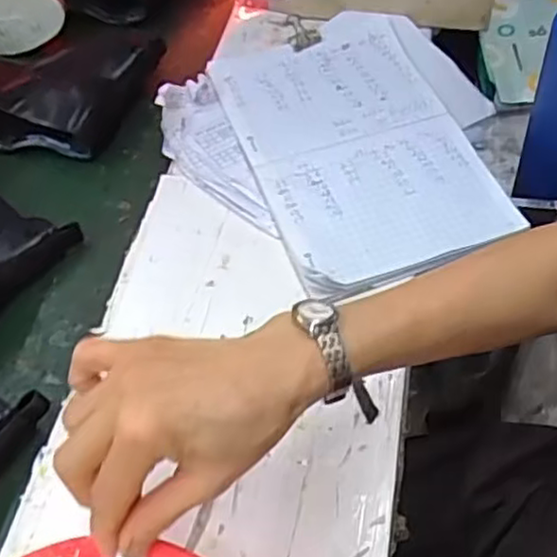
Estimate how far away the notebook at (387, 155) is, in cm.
65.4
